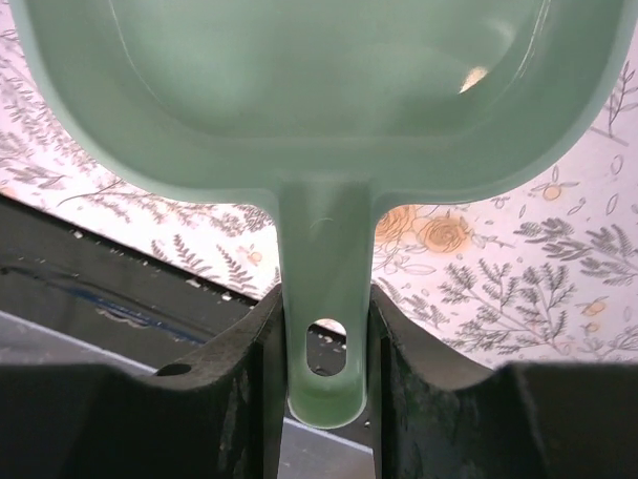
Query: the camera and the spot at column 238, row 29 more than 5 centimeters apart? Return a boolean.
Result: true
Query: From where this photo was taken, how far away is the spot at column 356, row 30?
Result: The depth of the spot at column 356, row 30 is 11.2 centimeters.
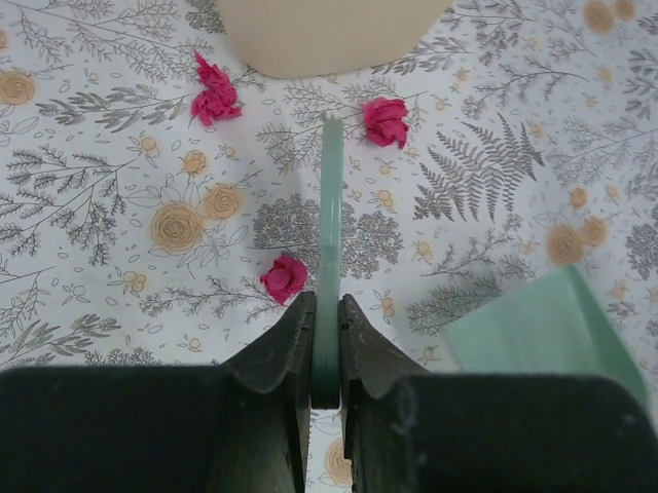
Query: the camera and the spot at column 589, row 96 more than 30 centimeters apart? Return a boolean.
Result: true
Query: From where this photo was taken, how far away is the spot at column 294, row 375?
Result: The depth of the spot at column 294, row 375 is 7.8 centimeters.
